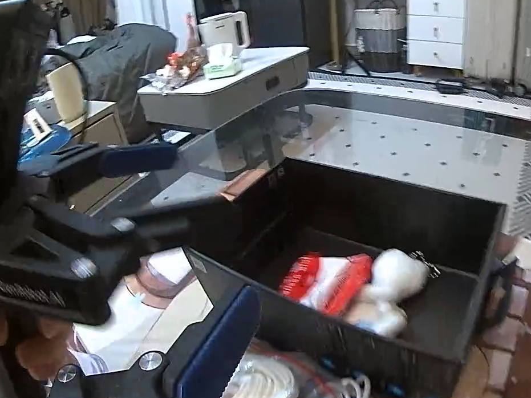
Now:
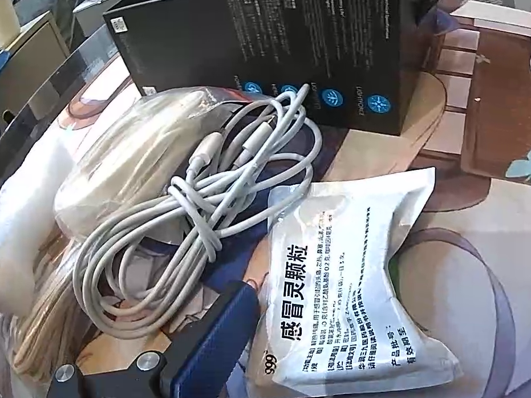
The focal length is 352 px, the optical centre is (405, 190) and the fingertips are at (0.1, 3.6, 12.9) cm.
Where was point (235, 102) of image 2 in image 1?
[315, 388]
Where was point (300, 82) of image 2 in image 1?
[369, 376]
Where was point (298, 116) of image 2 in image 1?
out of view
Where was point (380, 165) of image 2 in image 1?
out of view
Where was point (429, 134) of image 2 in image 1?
out of view
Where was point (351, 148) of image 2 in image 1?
out of view
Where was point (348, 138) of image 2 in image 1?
out of view
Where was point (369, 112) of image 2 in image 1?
out of view
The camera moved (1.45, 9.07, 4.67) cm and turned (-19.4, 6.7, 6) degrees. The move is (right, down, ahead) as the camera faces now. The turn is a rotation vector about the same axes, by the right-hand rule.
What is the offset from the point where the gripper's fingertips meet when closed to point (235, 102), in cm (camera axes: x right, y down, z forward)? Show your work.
Match in image 1: (315, 388)
Lens distortion: too large to triangulate
Depth ≈ 13.7 cm
Right of the camera ≈ -7.4 cm
Down from the camera ≈ -3.8 cm
From the fingertips = (right, down, depth) − fingertips = (-7.4, -3.8, 13.7) − (0.1, 3.6, 12.9) = (-7.5, -7.4, 0.8) cm
If I closed now, would that point be between the fingertips? no
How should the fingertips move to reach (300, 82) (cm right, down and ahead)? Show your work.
Match in image 1: (369, 376)
Lens distortion: too large to triangulate
Depth ≈ 14.8 cm
Right of the camera ≈ -4.7 cm
Down from the camera ≈ -4.8 cm
From the fingertips = (right, down, depth) − fingertips = (-4.7, -4.8, 14.8) − (0.1, 3.6, 12.9) = (-4.8, -8.4, 1.9) cm
If I closed now, would that point be between the fingertips? no
